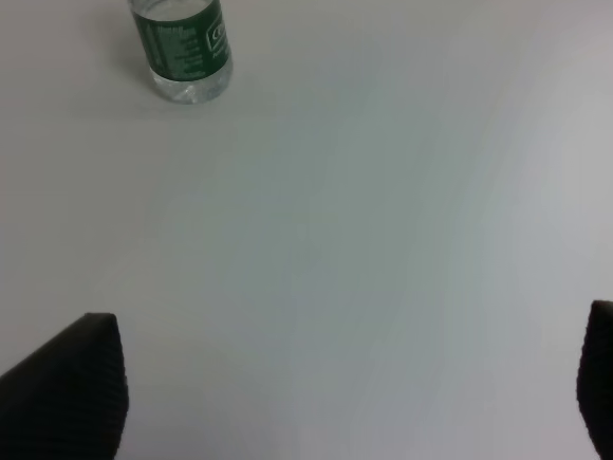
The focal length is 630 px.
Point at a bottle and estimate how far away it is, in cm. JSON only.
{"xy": [181, 36], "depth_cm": 42.0}
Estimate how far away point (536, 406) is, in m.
0.338
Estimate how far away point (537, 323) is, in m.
0.366
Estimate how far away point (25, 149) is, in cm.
43.6
